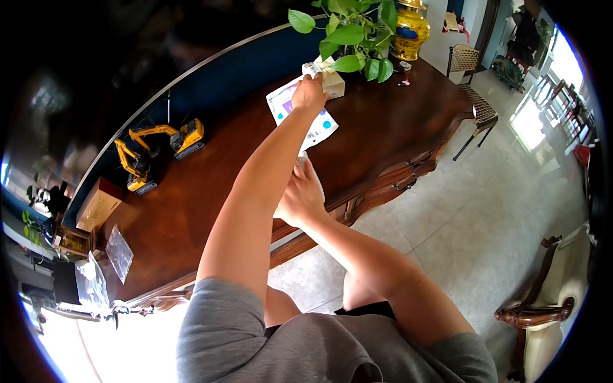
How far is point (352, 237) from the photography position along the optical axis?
1.158ft

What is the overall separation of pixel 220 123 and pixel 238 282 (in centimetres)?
53.3

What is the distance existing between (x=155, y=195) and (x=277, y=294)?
563mm

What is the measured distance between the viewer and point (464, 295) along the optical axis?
2.198ft

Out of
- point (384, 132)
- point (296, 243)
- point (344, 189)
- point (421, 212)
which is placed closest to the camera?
point (344, 189)

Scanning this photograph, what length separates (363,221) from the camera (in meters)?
0.921

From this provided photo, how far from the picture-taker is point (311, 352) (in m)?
0.188

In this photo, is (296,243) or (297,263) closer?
(296,243)

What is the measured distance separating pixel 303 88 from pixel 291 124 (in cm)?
13.0

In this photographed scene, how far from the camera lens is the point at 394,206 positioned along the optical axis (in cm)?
90.5

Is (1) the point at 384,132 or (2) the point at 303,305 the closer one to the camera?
(1) the point at 384,132

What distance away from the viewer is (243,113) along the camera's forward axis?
567 millimetres

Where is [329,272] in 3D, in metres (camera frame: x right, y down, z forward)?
(0.117, 0.370, 0.818)

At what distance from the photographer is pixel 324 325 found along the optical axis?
0.833 ft

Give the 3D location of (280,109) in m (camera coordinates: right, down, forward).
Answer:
(-0.065, -0.230, 0.525)

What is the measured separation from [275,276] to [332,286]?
27.3cm

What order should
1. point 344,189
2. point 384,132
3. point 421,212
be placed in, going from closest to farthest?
point 344,189 < point 384,132 < point 421,212

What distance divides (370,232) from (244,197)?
78.1 centimetres

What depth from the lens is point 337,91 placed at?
523mm

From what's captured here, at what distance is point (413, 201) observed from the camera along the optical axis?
890mm

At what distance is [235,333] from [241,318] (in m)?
0.020

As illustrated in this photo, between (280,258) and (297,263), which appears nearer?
(280,258)

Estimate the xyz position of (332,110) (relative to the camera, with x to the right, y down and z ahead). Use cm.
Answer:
(8.1, -21.9, 50.7)
